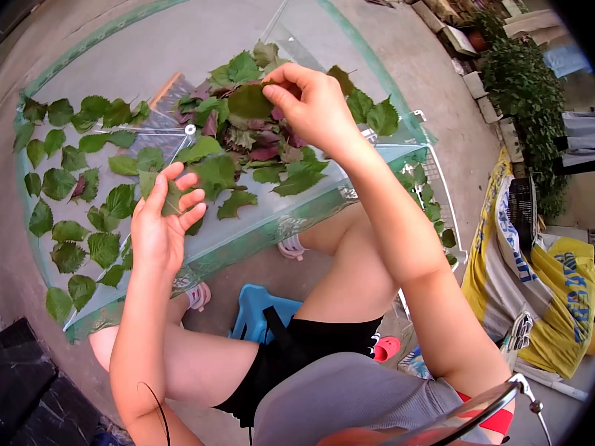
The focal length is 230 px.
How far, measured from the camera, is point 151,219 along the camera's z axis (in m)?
0.200

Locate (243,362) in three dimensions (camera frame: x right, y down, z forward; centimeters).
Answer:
(-10.6, 28.7, 39.7)

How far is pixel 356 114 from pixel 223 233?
1.058 ft

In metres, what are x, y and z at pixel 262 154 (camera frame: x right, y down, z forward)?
(-0.064, -0.130, 0.412)

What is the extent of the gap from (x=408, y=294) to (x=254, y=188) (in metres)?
0.290

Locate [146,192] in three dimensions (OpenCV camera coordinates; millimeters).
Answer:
(-177, -38, 224)

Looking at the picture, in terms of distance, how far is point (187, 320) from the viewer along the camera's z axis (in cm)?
69.2

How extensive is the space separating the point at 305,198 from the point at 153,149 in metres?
0.371

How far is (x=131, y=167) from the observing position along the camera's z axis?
1.288 feet

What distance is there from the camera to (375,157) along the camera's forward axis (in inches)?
8.64

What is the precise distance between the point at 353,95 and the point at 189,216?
35.9 centimetres

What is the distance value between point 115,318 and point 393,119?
55.7 centimetres

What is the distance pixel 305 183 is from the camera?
12.90 inches

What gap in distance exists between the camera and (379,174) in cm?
22.1

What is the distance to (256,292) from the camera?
0.736m

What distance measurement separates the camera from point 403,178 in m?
0.668

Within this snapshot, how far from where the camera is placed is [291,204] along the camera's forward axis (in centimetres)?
29.7

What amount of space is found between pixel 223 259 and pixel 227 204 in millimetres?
97
